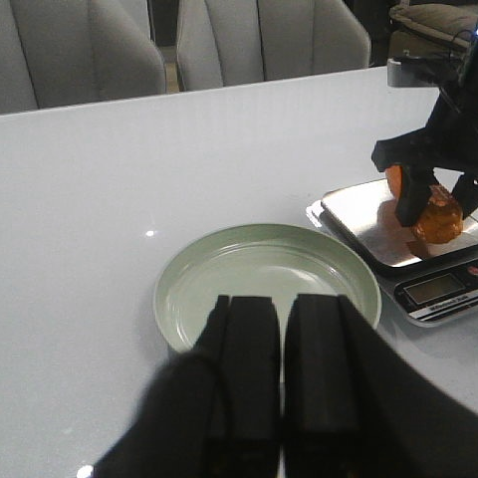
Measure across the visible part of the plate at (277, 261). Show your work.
Real size ≈ 19.5 cm
Opposite edges: (154, 295), (369, 268)
Size in the image = √((369 - 154)² + (295 - 268)²) = 217 px
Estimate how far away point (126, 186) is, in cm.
62.1
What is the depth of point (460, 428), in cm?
6.7
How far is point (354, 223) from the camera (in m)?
0.500
